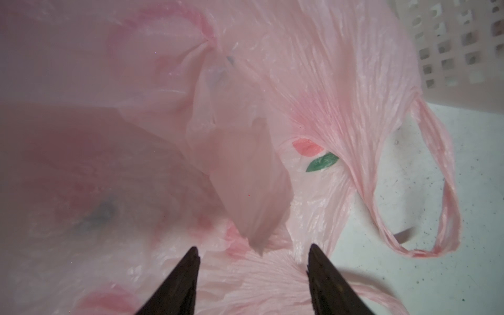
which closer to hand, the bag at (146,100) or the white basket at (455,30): bag
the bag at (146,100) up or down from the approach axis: up
